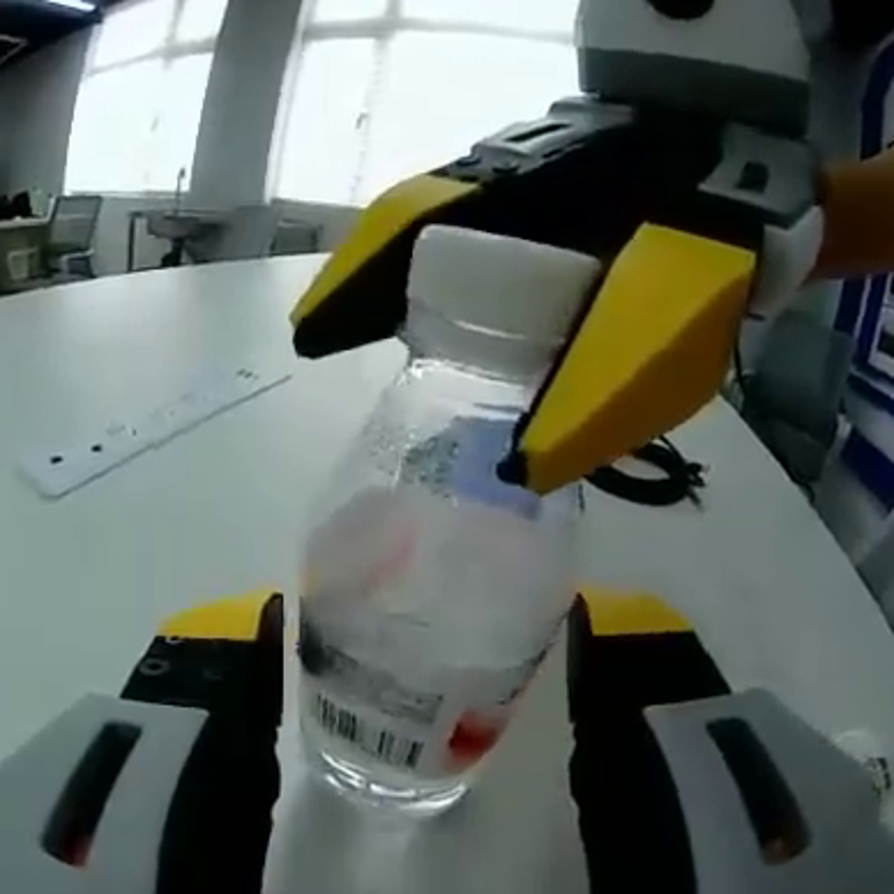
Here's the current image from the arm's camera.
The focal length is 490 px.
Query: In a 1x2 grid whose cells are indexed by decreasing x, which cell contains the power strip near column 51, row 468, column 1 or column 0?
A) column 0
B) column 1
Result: B
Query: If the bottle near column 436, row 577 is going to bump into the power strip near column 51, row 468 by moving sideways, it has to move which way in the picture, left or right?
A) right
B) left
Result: B
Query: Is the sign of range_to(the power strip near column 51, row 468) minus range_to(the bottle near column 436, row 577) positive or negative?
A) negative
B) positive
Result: B
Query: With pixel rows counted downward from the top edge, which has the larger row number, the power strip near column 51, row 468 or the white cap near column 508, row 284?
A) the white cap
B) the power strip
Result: B
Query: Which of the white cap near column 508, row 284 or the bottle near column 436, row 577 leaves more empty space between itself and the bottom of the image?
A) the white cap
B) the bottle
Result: A
